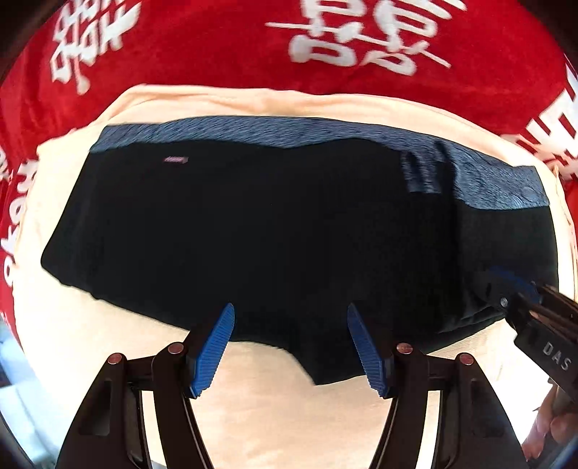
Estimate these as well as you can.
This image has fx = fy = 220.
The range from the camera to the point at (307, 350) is 5.8 inches.
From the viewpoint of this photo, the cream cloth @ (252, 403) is 6.1 inches away.
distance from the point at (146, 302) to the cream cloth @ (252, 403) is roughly 5.0 inches
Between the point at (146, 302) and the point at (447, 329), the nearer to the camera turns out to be the point at (447, 329).
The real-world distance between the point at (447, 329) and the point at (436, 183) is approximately 4.4 inches.
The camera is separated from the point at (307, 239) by 6.5 inches.
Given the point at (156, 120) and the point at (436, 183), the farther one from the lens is the point at (156, 120).
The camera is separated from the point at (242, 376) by 6.3 inches.
